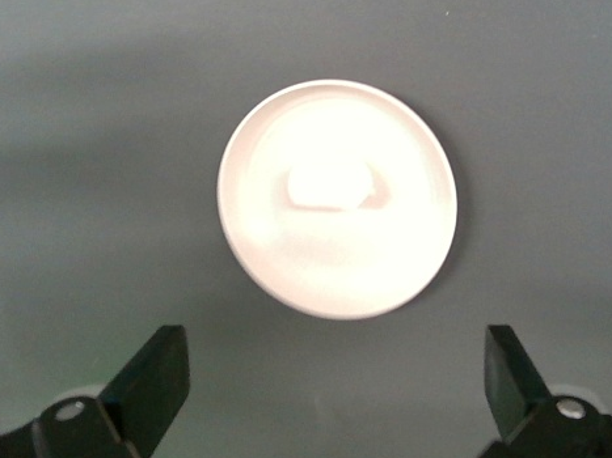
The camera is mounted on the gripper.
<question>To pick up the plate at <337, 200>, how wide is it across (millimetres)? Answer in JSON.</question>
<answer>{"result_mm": 193}</answer>
